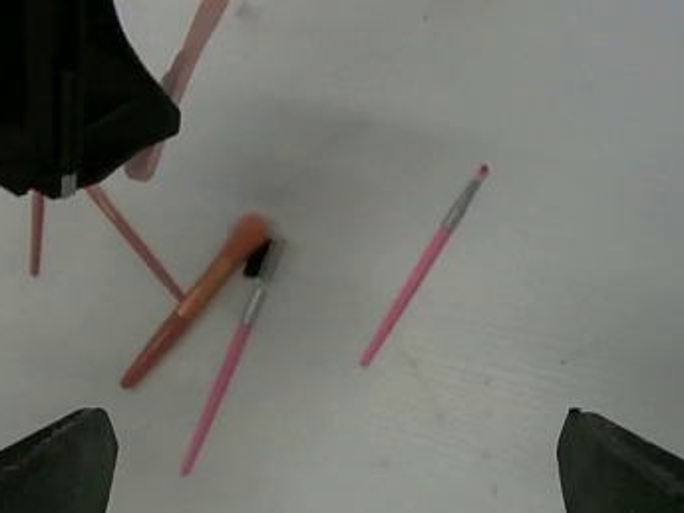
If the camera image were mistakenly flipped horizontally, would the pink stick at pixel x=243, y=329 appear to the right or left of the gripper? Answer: right
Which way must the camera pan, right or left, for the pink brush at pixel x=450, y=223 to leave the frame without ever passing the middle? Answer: left
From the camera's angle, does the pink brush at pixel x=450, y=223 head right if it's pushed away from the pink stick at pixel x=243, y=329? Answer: yes
